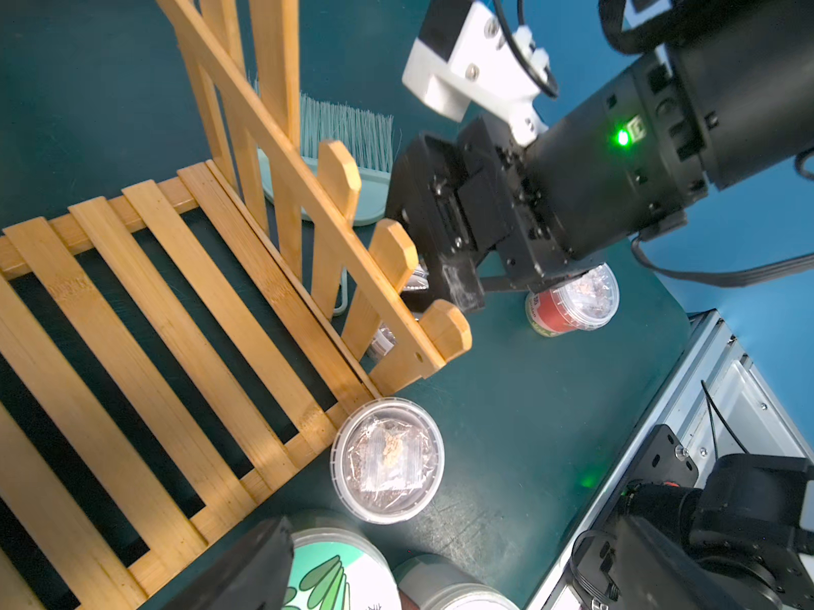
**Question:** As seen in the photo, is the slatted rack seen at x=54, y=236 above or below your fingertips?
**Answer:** above

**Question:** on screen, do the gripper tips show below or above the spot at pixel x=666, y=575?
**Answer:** above

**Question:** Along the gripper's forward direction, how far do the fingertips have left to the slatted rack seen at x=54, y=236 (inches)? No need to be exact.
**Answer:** 6 in

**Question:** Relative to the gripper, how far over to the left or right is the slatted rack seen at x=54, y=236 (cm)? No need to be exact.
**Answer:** left: 24 cm

